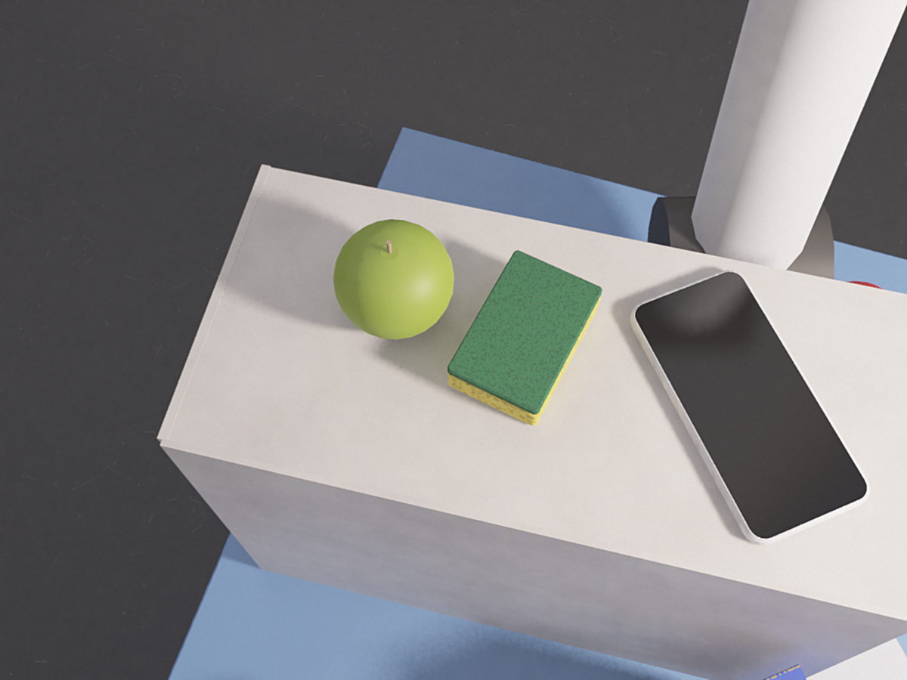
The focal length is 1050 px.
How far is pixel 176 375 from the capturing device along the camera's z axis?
174.7cm

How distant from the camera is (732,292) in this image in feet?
2.041

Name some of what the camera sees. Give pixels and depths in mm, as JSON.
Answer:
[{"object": "sponge", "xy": [524, 337], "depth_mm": 594}]

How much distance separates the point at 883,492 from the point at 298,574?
1.554ft

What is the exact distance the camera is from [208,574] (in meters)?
1.606

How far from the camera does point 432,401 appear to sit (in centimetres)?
60.5

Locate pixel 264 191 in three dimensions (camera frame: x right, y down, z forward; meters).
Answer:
(-0.120, -0.094, 0.667)

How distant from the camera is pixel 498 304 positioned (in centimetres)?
60.3

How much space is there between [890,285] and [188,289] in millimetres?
1202

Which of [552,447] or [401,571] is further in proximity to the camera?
[401,571]

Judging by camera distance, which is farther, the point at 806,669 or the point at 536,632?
the point at 536,632

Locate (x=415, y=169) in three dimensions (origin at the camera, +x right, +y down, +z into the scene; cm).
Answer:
(-3.8, -17.0, 104.9)

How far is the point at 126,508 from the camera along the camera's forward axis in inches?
65.04

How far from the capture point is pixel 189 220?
6.149 ft

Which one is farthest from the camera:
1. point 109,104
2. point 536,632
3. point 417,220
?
point 109,104

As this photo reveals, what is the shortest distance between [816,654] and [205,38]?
174.1 cm

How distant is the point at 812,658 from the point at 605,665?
0.672ft

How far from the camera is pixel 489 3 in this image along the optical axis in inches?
81.64
